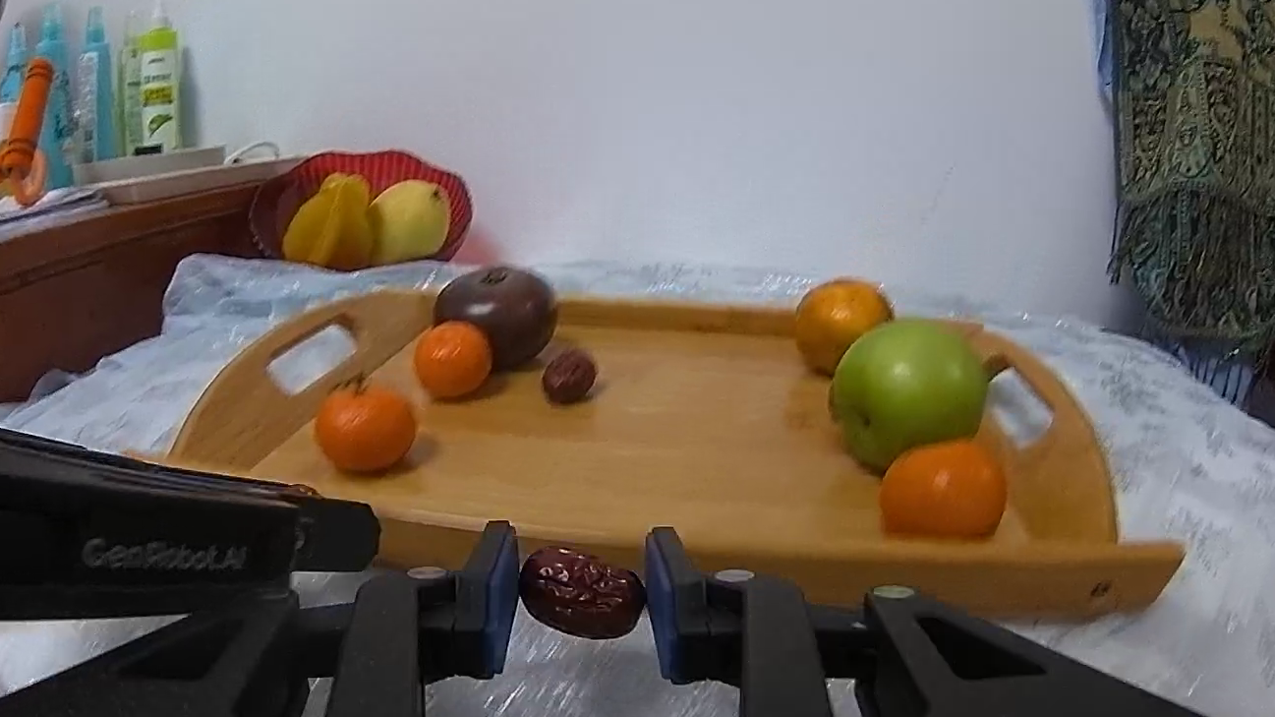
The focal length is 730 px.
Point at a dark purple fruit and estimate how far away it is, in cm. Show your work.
Position in the image: (505, 302)
Opposite edges: (460, 276), (544, 345)
Size in pixels = sqrt((544 - 460)**2 + (345 - 276)**2) = 109 px
Physical size ~ 5.7 cm
Distance from the camera = focal length * physical size / size in pixels = 730 * 5.7 / 109 = 38.2 cm
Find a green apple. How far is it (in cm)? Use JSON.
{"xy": [910, 382], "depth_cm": 23.7}
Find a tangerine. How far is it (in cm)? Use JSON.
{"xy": [943, 489], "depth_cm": 19.8}
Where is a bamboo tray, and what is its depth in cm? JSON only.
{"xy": [702, 431], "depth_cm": 30.6}
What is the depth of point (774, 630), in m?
0.08
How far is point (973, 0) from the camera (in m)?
0.62
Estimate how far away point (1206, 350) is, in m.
0.52
